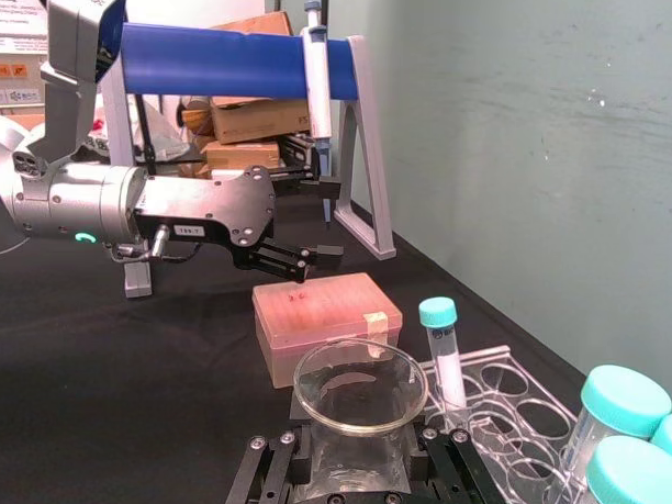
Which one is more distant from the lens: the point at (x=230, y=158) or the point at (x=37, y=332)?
The point at (x=230, y=158).
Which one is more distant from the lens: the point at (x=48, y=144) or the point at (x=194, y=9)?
The point at (x=194, y=9).
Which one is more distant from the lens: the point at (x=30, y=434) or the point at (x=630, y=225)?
The point at (x=630, y=225).
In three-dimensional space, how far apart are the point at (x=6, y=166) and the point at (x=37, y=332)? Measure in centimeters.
About 18.5 cm.
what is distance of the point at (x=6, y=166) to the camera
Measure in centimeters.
About 29.0 cm.
